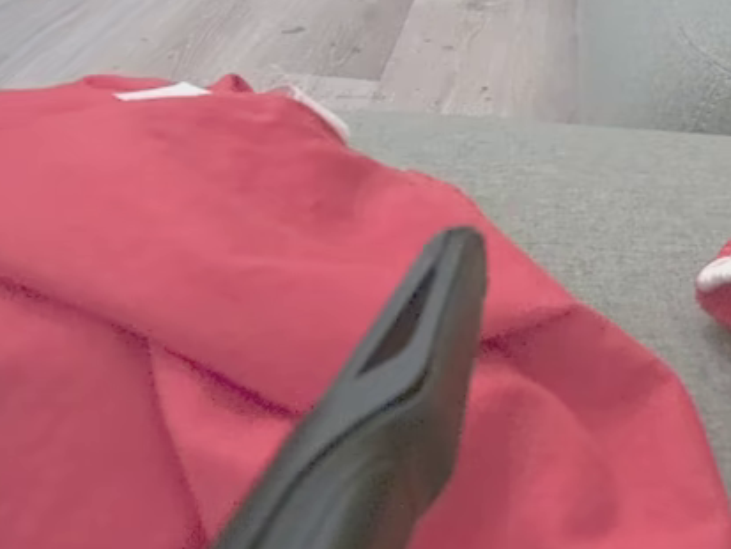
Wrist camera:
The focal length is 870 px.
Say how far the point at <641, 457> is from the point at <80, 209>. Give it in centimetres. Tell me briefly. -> Estimated: 11.2 cm.
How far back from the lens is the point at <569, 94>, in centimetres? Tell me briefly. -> The depth is 115.5 cm.
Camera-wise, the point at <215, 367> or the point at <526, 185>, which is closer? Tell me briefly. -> The point at <215, 367> is closer.
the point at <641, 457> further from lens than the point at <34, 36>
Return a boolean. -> false
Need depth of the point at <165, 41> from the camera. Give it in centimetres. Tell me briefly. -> Depth: 129.2 cm.
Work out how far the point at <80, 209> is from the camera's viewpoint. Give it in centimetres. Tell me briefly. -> The point at <80, 209> sits about 17.1 cm away.
